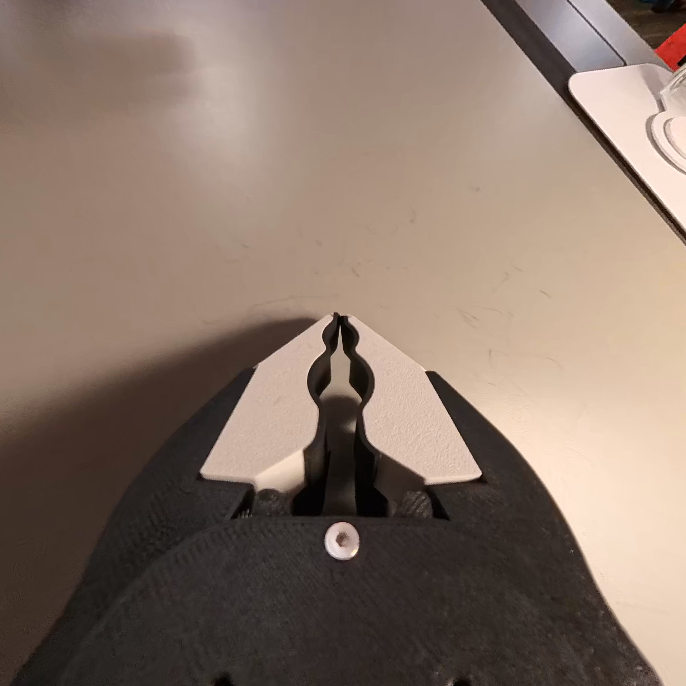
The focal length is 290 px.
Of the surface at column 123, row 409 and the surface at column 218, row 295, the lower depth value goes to the surface at column 123, row 409.
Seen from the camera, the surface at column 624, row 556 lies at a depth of 0.151 metres.
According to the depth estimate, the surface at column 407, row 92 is 0.241 metres from the camera.
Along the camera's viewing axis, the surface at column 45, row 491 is 0.120 metres out.
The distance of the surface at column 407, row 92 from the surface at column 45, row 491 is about 0.347 metres.
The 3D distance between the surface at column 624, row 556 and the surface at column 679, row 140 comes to 0.355 metres.
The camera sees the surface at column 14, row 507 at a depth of 0.117 metres.
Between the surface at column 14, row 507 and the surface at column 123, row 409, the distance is 0.050 metres.
